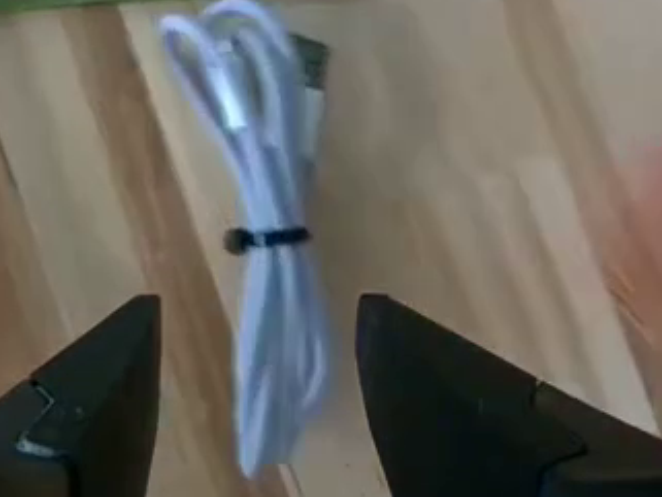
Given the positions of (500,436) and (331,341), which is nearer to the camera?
(500,436)

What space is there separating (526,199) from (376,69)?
0.156ft

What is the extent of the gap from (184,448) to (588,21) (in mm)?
145

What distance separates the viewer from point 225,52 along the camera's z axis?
0.150 m

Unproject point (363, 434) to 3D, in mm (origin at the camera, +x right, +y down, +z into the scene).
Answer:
(7, 47, 174)

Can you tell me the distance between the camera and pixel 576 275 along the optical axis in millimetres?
170

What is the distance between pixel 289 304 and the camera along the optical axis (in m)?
0.149

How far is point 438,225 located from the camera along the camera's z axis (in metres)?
0.170

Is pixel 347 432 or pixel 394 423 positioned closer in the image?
pixel 394 423

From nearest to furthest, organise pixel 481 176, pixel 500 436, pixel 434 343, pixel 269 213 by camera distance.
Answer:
pixel 500 436 → pixel 434 343 → pixel 269 213 → pixel 481 176

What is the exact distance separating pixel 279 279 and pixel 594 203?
77 millimetres

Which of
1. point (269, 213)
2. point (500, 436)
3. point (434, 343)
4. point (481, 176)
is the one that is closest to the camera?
point (500, 436)

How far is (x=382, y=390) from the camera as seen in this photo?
98 millimetres

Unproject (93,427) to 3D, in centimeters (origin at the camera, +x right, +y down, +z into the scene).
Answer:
(-2.3, 1.7, 6.2)

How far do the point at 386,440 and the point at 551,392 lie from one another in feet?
0.088

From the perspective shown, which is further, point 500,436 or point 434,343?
point 434,343

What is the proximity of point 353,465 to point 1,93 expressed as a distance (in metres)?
0.137

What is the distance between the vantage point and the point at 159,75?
16.9 cm

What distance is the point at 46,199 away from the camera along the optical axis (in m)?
0.173

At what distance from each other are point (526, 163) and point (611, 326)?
0.140ft

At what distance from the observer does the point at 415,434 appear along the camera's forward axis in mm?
88

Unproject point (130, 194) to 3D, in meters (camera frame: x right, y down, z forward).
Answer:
(-0.053, -0.014, 0.172)

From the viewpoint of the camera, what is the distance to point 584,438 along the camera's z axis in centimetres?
6.9
